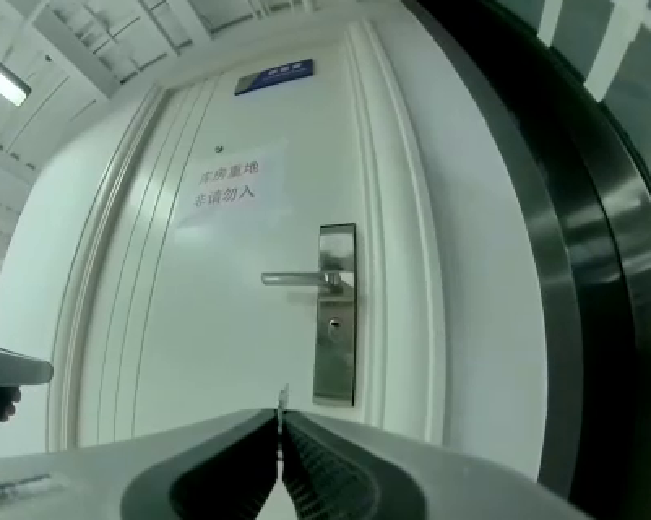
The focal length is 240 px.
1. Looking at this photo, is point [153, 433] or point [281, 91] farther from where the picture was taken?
point [281, 91]
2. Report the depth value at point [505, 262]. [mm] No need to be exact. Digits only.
373
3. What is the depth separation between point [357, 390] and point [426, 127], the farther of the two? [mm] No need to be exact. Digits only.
143
